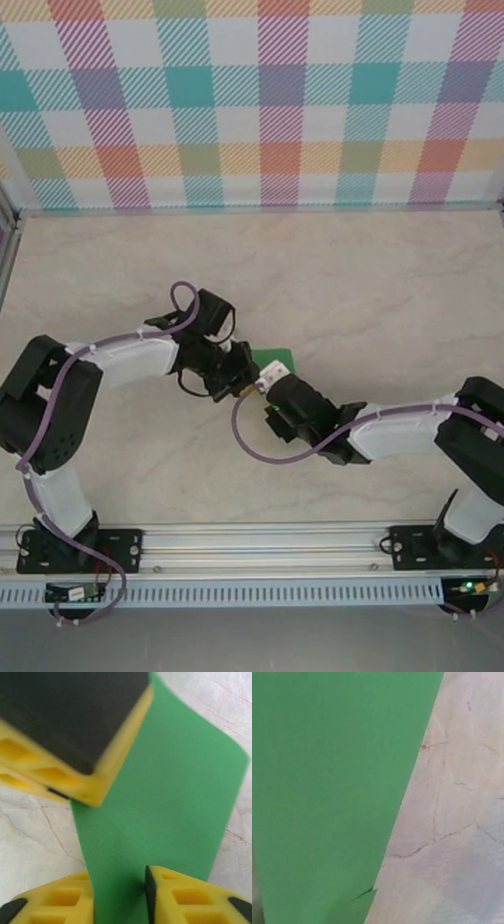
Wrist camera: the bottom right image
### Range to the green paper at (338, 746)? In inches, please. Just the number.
4.7

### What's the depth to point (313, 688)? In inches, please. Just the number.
4.1

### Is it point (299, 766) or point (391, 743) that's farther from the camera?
point (391, 743)

